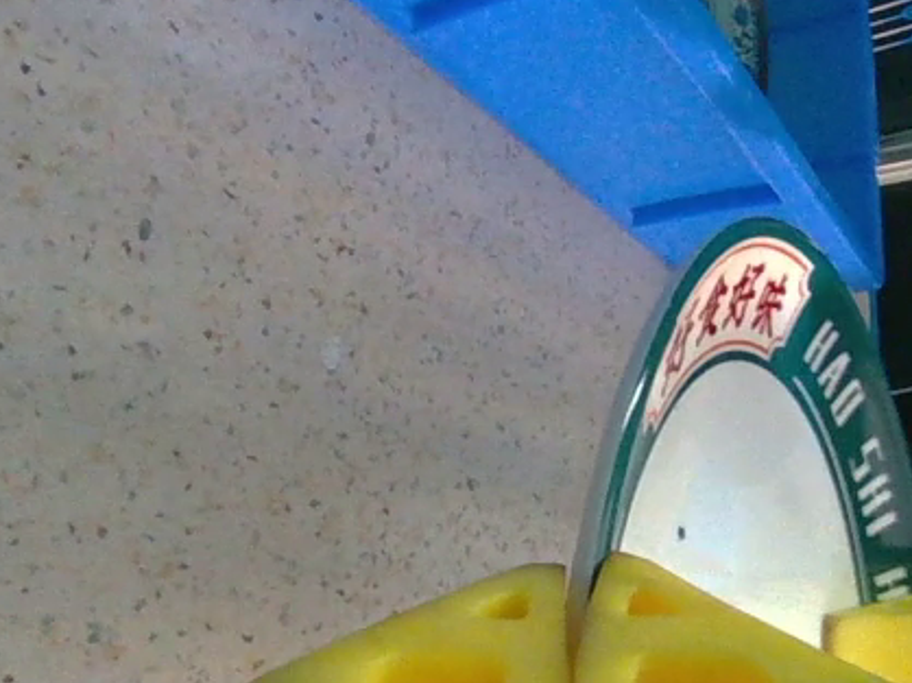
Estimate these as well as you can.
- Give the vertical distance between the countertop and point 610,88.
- 5.5 cm
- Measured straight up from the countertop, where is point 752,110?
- 9.7 cm
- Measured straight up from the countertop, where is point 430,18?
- 2.2 cm
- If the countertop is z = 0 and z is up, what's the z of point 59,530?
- 0.0 cm
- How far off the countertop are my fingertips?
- 13.3 cm
